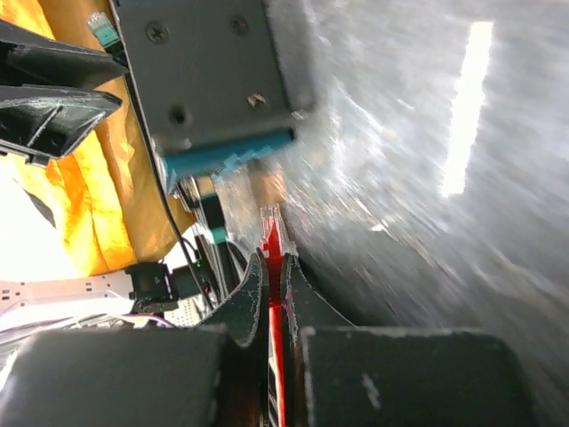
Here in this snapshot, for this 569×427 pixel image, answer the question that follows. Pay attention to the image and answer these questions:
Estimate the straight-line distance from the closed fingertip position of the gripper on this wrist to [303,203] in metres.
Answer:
0.036

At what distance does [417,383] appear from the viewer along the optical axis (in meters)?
0.031

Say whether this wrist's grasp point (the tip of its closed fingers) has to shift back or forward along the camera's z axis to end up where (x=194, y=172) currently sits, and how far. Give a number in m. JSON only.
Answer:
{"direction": "back", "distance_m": 0.034}

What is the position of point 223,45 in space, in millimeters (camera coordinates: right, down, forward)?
(-18, -51, 105)

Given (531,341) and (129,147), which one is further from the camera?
(129,147)

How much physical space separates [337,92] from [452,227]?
0.141ft

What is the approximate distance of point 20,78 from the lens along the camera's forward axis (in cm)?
23.9

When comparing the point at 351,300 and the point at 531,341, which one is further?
the point at 351,300

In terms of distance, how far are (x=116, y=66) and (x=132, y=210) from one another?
0.377 metres

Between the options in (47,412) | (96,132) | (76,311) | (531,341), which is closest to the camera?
(47,412)

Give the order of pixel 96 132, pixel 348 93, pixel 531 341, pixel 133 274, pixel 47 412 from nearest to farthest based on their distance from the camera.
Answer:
pixel 47 412 → pixel 531 341 → pixel 348 93 → pixel 96 132 → pixel 133 274

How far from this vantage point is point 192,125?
0.335 ft

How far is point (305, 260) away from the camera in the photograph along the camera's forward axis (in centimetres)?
14.0

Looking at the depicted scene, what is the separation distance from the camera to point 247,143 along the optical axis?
4.34 inches

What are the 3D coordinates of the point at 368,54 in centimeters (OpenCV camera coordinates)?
(1.7, -3.2, 7.0)

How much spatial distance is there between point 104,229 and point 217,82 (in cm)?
51.7

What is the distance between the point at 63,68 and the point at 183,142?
0.190m

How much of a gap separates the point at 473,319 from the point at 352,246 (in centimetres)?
4.1

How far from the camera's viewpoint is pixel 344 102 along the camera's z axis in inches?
3.27

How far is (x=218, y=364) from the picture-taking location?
34 millimetres

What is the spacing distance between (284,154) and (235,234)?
0.526 ft

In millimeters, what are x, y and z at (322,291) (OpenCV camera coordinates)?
(15, 29, 131)

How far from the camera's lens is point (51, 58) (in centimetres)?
22.1

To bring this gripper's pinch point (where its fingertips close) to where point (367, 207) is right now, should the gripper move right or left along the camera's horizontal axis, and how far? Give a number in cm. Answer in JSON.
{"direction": "right", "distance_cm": 2.3}

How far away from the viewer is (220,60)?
0.104 m

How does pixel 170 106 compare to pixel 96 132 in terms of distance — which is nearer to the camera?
pixel 170 106

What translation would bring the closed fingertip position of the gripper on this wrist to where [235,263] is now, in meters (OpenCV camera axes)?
(-0.042, 0.024, 0.170)
